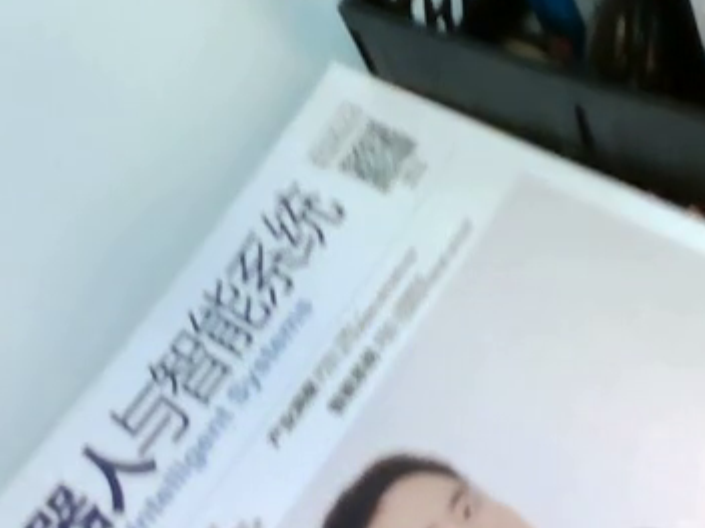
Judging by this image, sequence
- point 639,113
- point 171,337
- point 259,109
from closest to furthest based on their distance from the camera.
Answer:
1. point 639,113
2. point 171,337
3. point 259,109

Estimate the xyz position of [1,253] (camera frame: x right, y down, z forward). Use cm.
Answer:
(-14.6, -0.5, 50.2)

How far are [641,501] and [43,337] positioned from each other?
0.250 metres

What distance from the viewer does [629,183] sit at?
1.237ft

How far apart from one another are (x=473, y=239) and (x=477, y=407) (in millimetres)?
56

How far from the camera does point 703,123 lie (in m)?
0.324

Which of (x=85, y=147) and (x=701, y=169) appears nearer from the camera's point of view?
(x=701, y=169)

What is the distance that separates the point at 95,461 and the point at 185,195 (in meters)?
0.142

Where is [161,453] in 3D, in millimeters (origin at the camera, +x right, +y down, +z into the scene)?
(-59, 59, 376)

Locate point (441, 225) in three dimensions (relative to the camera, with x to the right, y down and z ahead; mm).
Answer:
(29, -13, 384)

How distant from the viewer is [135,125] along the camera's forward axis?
1.693ft

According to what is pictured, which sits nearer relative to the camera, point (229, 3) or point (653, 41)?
point (653, 41)

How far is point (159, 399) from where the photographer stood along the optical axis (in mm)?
385

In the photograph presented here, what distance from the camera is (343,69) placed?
42.1cm

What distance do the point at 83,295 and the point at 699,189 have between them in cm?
24.5

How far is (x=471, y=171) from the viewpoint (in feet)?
1.275

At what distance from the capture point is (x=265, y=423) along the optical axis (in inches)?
14.60

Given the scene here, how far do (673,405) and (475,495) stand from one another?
0.061 metres

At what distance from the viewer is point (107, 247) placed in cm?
48.7

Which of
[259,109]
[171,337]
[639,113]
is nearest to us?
[639,113]

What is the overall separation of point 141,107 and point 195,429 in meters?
0.193

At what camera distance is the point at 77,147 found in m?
0.520

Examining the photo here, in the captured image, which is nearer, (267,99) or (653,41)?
(653,41)
